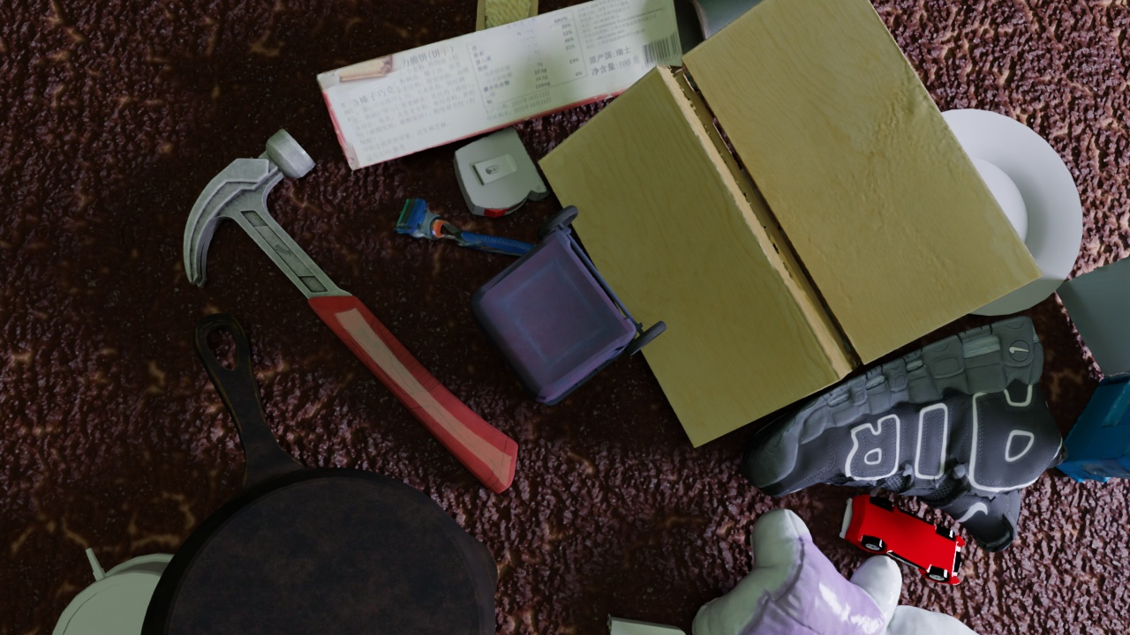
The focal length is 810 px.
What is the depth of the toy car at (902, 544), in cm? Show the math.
Edge pixels: (844, 511), (961, 563)
Actual span ≈ 9.6 cm
Span in the image = √((961 − 844)² + (563 − 511)²) = 128 px
Depth = focal length × actual span ÷ span in the image = 810 × 9.6 ÷ 128 = 60.8 cm
